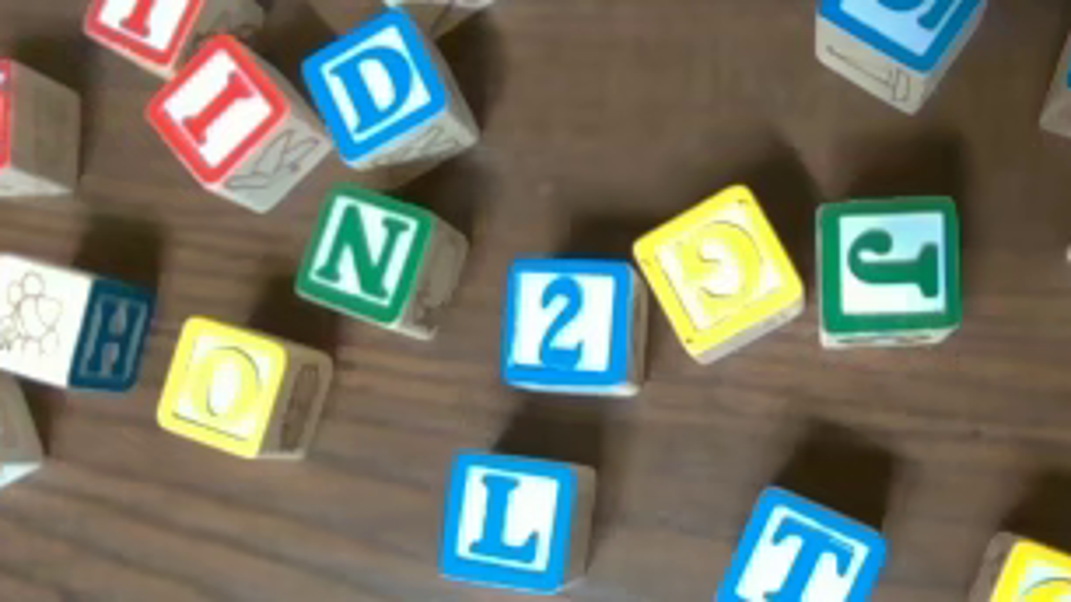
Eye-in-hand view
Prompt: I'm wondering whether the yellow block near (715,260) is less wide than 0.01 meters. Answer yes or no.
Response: no

